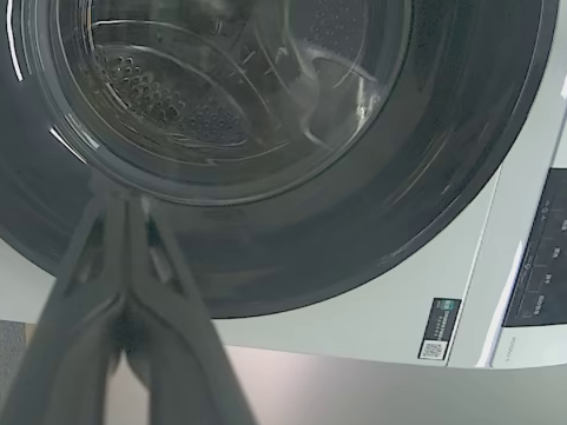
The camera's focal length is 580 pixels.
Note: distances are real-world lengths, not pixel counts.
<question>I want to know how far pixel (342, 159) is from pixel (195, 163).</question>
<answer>123 millimetres</answer>
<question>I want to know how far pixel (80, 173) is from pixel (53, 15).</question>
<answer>136 millimetres</answer>
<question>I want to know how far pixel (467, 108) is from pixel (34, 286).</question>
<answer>407 millimetres</answer>
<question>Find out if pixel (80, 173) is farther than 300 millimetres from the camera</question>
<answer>yes</answer>
